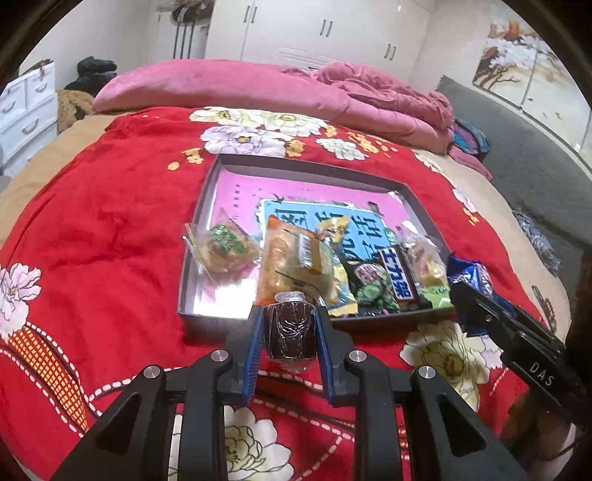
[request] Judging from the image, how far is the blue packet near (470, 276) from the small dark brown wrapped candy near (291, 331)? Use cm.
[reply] 14.0 cm
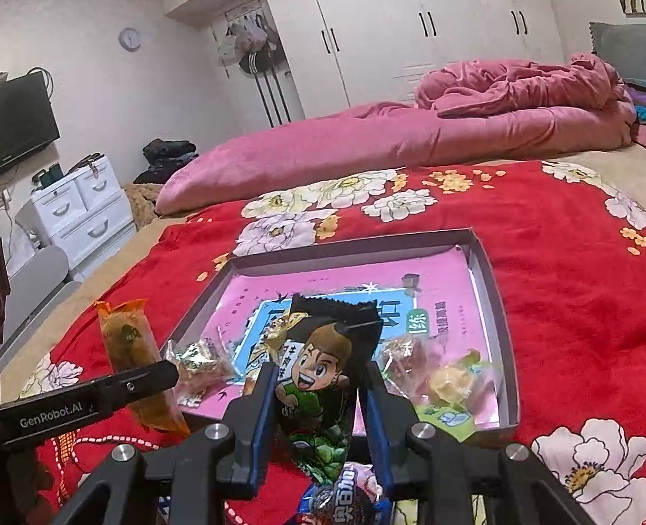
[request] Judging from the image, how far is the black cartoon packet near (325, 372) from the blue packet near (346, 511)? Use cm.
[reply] 10.4 cm
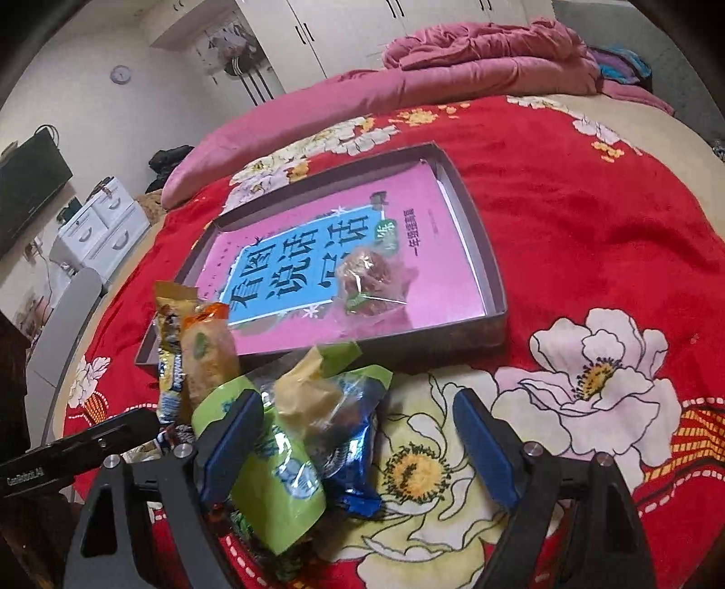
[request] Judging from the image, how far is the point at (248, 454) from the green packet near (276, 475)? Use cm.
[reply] 1.5 cm
